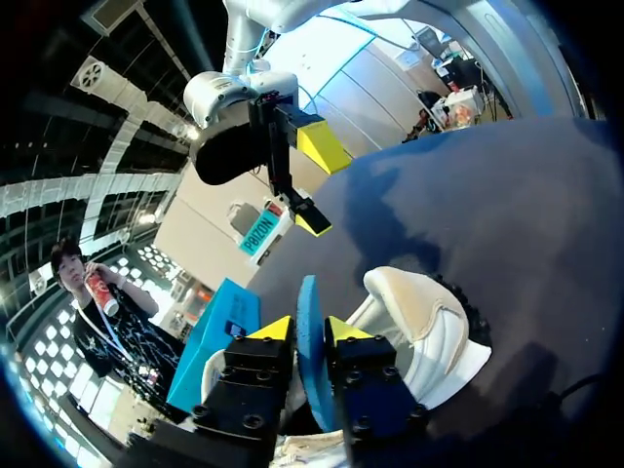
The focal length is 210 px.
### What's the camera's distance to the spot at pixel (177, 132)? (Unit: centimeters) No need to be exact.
461

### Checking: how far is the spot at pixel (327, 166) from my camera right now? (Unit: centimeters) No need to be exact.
13

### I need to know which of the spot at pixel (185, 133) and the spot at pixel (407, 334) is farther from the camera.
spot at pixel (185, 133)

